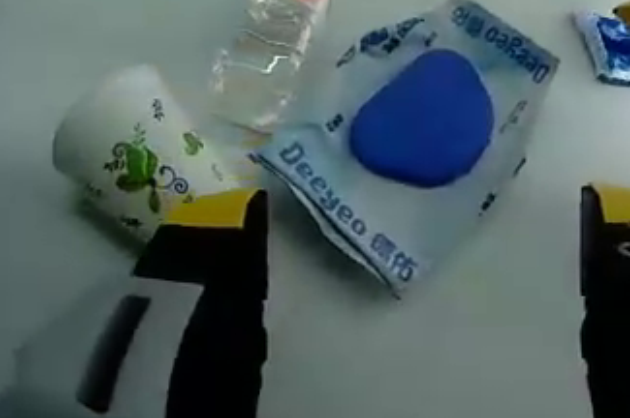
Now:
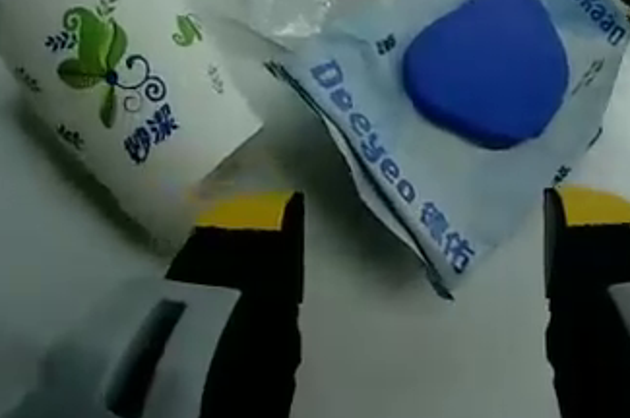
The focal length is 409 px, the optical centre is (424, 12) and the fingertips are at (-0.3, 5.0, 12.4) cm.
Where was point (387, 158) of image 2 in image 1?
[342, 205]
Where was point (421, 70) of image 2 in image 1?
[365, 137]
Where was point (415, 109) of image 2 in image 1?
[363, 167]
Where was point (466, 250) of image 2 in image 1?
[410, 264]
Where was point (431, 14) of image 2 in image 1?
[371, 88]
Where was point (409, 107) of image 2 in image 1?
[358, 166]
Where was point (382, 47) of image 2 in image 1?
[332, 125]
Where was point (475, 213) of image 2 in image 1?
[418, 237]
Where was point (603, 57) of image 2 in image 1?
[527, 96]
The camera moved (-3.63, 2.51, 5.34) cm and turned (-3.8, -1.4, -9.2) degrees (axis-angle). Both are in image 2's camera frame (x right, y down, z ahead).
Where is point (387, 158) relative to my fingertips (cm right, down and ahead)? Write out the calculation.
Same point in image 1: (342, 205)
Lens distortion: too large to triangulate
Estimated depth ≈ 13.3 cm
Right of the camera ≈ -1.3 cm
Down from the camera ≈ 5.0 cm
From the fingertips = (right, down, depth) − fingertips = (-1.3, 5.0, 13.3) − (-0.3, 5.0, 12.4) = (-1.0, 0.0, 0.9) cm
Between the fingers? maybe
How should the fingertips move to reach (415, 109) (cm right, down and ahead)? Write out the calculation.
Same point in image 1: (363, 167)
Lens distortion: too large to triangulate
Estimated depth ≈ 16.1 cm
Right of the camera = (x − centre x) × depth / focal length = (415 − 424) × 16.1 / 409 = -0.4 cm
Down from the camera = (y − centre y) × depth / focal length = (109 − 12) × 16.1 / 409 = 3.8 cm
From the fingertips = (right, down, depth) − fingertips = (-0.4, 3.8, 16.1) − (-0.3, 5.0, 12.4) = (-0.1, -1.2, 3.7) cm
Between the fingers? no
